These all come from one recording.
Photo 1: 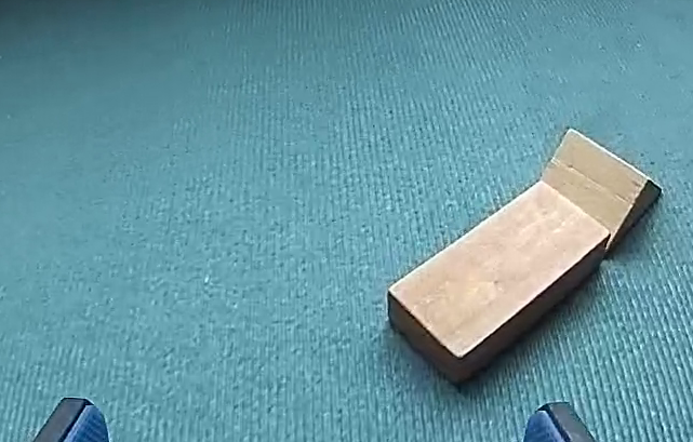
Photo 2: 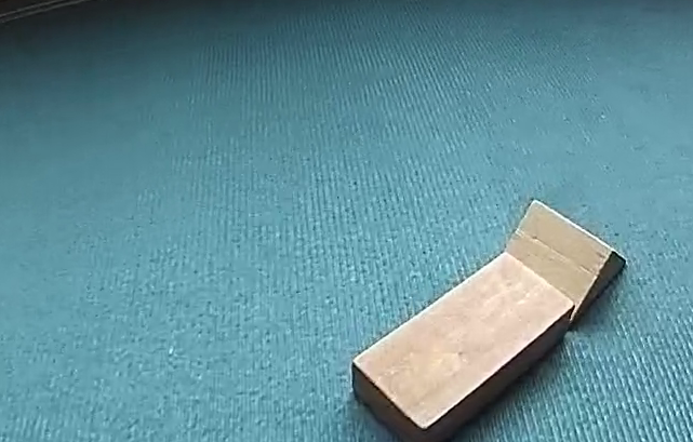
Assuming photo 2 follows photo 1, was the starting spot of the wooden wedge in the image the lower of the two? No
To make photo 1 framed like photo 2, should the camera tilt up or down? Up
